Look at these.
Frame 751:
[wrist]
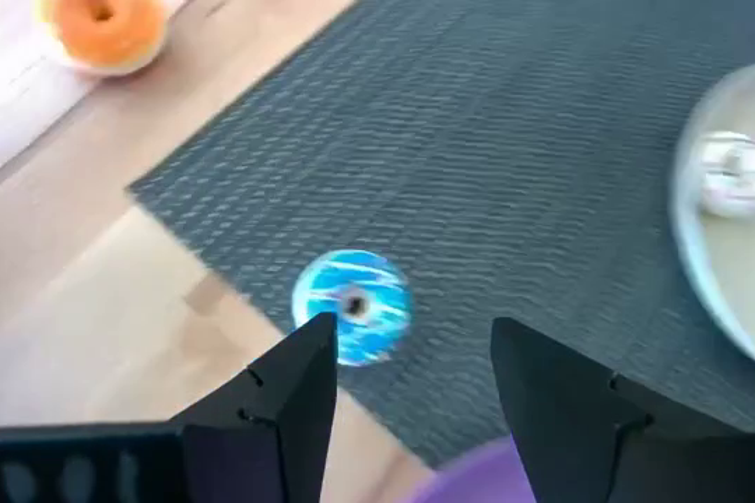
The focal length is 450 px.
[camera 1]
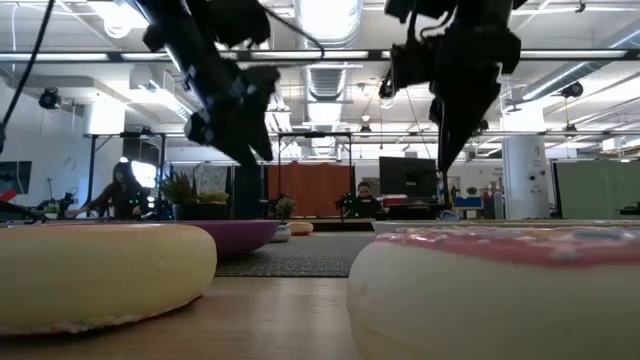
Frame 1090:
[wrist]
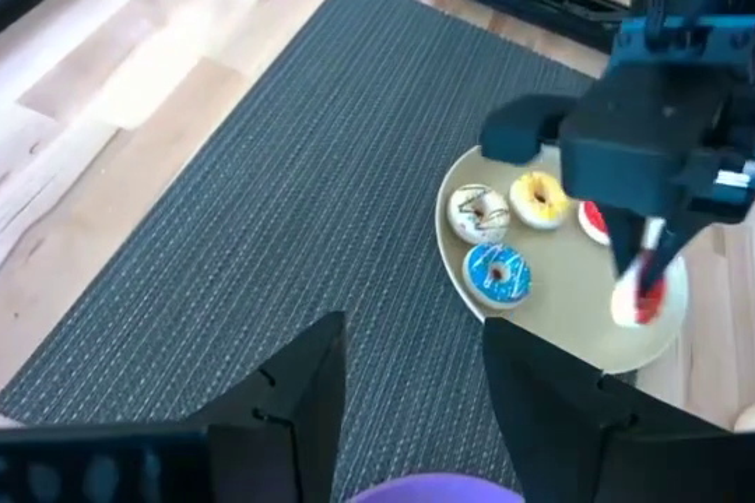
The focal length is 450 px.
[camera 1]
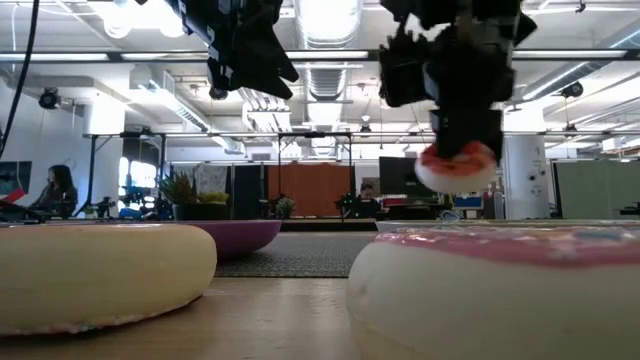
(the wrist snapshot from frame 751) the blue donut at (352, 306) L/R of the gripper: left
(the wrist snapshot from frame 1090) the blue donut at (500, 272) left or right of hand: right
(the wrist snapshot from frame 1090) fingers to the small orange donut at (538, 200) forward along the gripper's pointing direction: 269 mm
